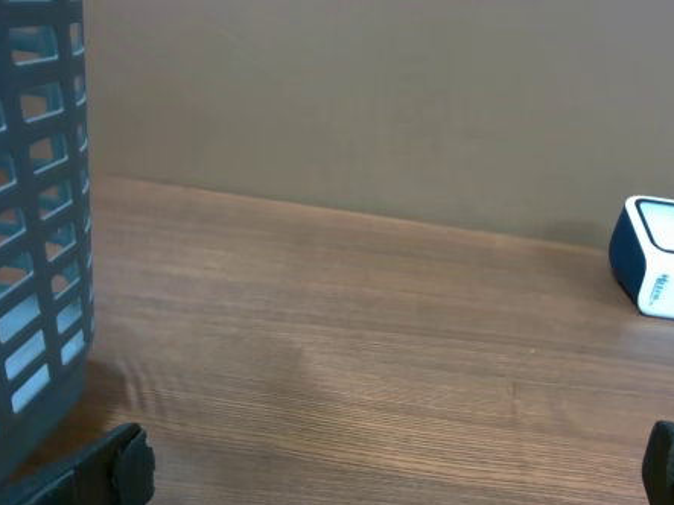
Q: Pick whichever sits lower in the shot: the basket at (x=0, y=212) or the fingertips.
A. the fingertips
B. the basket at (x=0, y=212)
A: A
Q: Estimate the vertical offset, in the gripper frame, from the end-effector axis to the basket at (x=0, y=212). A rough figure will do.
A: up 1 cm
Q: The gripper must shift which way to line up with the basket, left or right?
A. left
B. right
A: A
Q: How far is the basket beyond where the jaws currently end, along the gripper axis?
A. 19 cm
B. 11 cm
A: B
